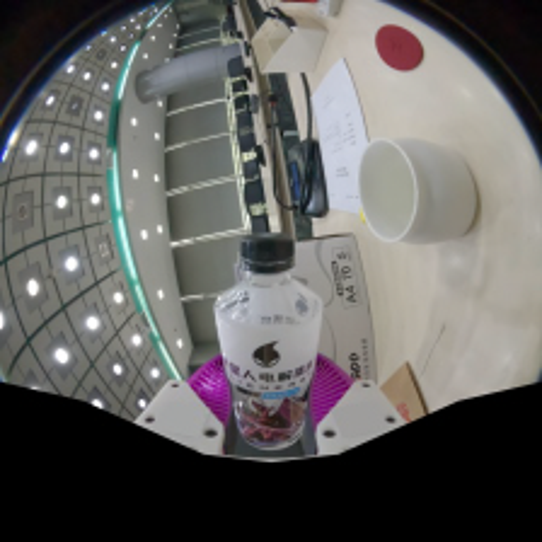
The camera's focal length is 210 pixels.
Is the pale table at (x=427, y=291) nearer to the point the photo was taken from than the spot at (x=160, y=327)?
yes
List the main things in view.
Bottle, white cup, round red object, paper, printed box, black cable, table, ceiling lights, gripper
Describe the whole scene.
A wide fisheye view, turned on its side, shows a gripper with purple ribbed pads around a clear plastic bottle with a printed label. Beside it, a pale tabletop holds a white cup, a round red object, a sheet of paper and a printed box. On the other side is a tiled ceiling with many small lights.
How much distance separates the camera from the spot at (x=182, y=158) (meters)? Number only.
4.59
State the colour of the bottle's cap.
Black
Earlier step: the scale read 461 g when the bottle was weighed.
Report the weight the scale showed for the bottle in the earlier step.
461 g
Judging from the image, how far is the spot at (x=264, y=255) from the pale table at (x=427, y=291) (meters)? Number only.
0.21
